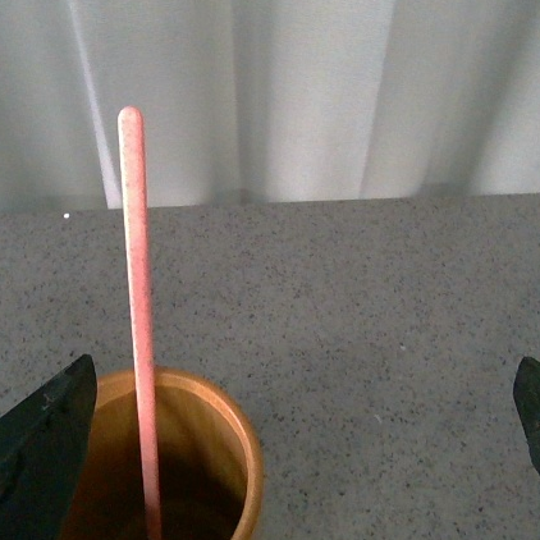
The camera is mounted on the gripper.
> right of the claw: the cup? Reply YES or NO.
NO
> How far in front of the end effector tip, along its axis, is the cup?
roughly 2.3 inches
